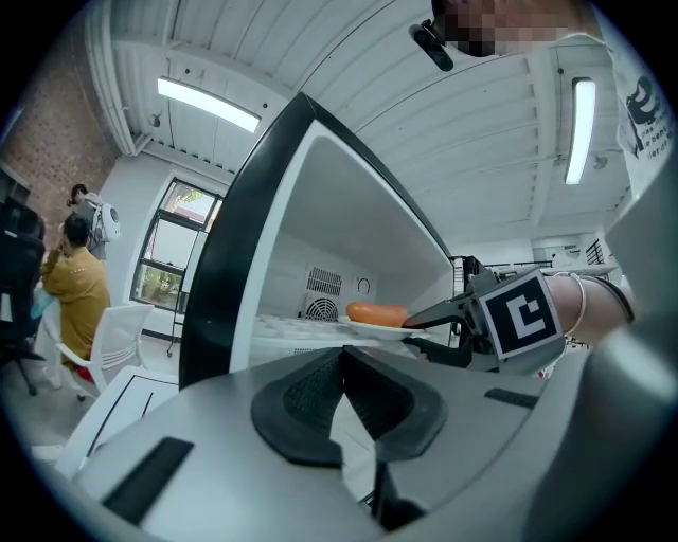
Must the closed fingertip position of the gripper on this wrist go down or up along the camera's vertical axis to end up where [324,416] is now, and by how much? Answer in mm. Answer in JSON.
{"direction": "down", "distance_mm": 36}

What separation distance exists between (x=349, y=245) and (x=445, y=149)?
2.050 m

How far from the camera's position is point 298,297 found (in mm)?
298

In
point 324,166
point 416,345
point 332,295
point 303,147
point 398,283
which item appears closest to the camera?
point 303,147

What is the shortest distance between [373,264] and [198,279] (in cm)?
34.6

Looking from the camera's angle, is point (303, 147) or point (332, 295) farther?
point (332, 295)

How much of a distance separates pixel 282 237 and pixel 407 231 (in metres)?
0.208

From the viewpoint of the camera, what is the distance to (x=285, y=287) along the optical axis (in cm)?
28.2

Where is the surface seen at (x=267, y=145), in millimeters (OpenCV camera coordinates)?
(-39, -67, 69)

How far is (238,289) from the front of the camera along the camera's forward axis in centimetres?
6.2

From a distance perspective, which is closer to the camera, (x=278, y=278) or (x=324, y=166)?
(x=324, y=166)

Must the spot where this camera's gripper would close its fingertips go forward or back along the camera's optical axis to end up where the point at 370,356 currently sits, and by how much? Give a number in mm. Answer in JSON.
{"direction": "back", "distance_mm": 19}

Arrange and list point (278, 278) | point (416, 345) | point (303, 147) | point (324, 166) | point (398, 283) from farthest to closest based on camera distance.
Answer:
point (398, 283) > point (278, 278) > point (416, 345) > point (324, 166) > point (303, 147)

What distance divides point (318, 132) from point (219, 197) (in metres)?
3.399

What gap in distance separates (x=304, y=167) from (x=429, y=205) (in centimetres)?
289.5

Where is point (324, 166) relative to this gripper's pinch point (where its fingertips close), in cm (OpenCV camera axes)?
(-2.2, -14.3, 1.5)

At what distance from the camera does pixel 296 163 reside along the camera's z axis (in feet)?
0.265

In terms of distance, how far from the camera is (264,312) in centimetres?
25.4

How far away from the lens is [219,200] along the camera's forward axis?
2386 mm

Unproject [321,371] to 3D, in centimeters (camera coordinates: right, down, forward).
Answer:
(-1.0, 5.6, 7.9)

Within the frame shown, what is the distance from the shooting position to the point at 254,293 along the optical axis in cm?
6.6

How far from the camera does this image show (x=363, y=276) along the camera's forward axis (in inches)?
16.41

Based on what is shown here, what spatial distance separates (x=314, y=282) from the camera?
324 millimetres

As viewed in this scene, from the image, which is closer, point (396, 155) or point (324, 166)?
point (324, 166)

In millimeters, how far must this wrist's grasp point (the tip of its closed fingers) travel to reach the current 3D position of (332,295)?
243

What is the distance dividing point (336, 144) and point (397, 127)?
1901 millimetres

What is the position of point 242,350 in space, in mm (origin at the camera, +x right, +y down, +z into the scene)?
(-44, 36, 60)
